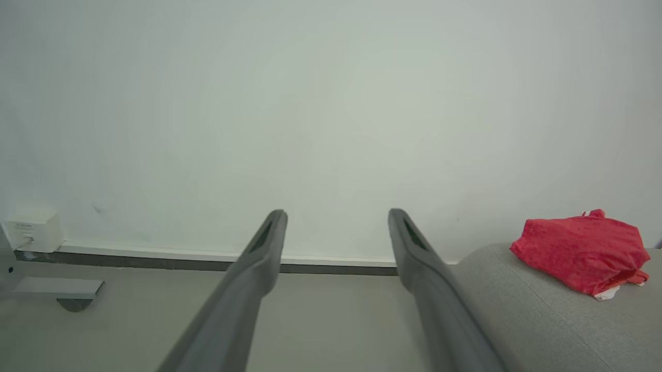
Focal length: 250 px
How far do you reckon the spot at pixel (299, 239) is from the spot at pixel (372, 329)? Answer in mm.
about 330 millimetres
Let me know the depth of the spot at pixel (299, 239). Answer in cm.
about 76.6 centimetres
